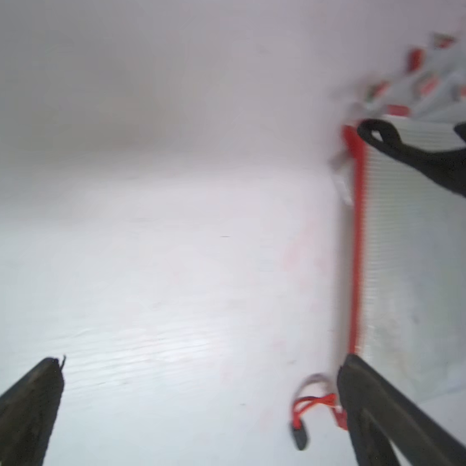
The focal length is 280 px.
The range from the camera to the document bag @ (413,246) is 263 mm.
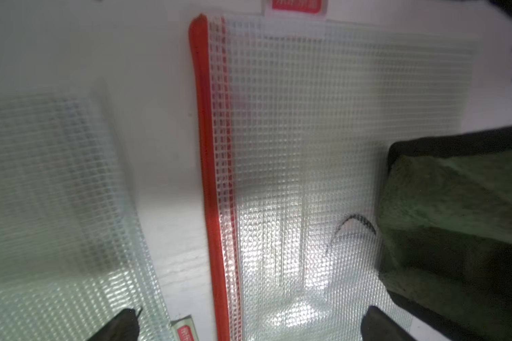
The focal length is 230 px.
The range from the camera to the green cloth @ (476,218) is 93 mm.
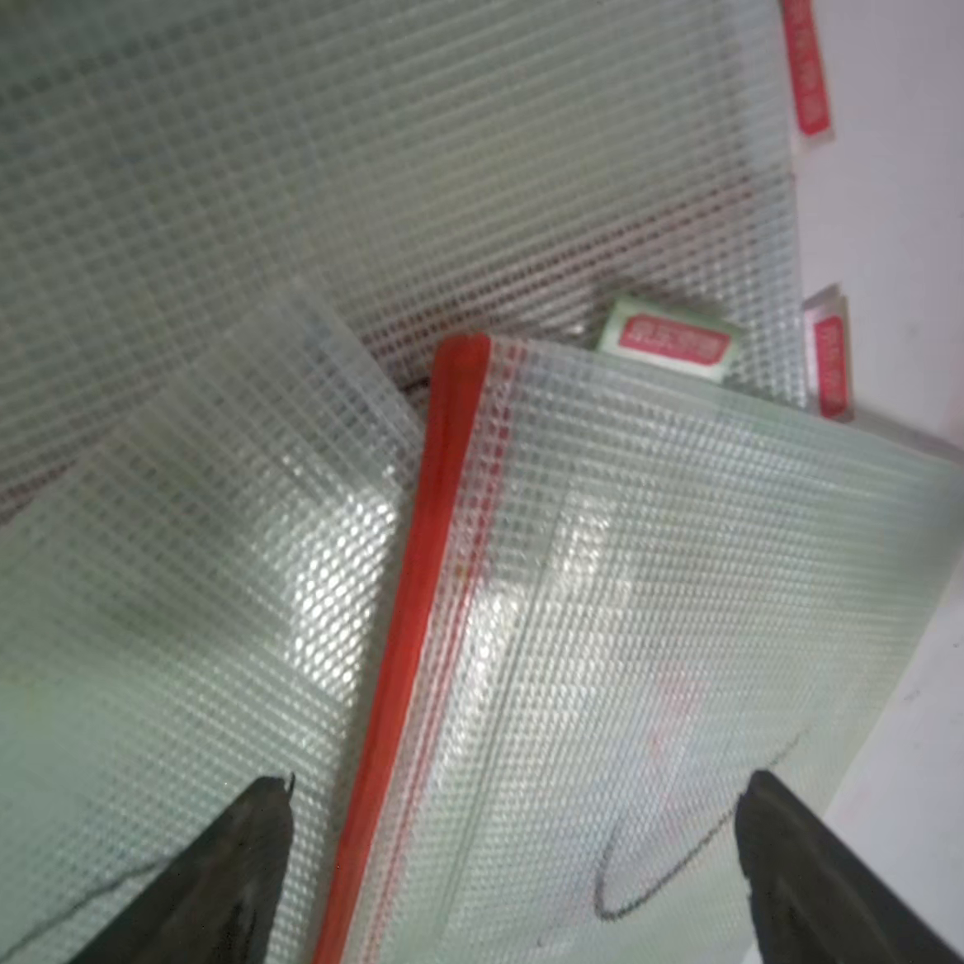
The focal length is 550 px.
The range from the camera to the label @ (673,344) is 119 mm.
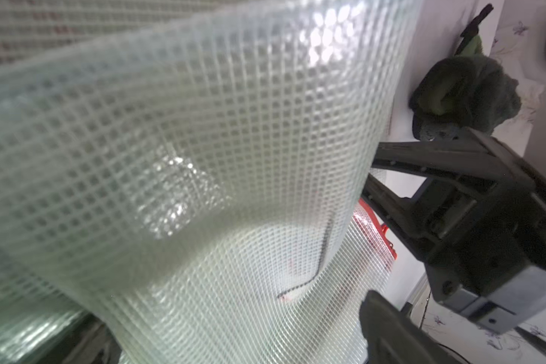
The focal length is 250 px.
The range from the camera to the dark green cloth @ (465,96) is 226 mm.
